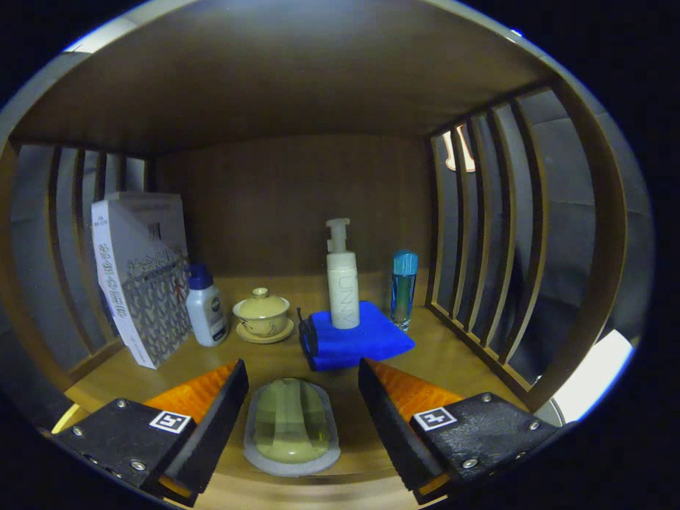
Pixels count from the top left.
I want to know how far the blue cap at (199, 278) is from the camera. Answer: About 26.9 cm
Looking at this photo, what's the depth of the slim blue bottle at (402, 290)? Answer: About 33.1 cm
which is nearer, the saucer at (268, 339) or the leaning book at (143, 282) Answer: The leaning book
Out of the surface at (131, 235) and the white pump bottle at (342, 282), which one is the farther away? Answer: The white pump bottle at (342, 282)
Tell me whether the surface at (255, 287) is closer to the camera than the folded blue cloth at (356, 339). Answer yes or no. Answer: No
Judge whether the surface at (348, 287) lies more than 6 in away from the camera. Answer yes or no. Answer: Yes
